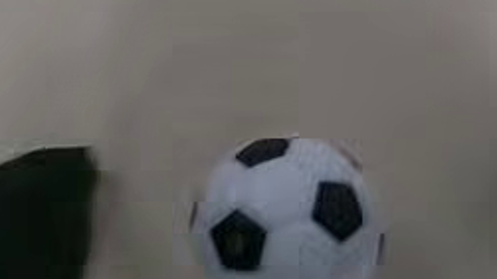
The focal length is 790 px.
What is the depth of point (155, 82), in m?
0.103
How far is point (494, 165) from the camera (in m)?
0.102
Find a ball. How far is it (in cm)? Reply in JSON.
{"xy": [286, 230], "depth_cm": 8.7}
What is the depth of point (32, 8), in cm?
10.6
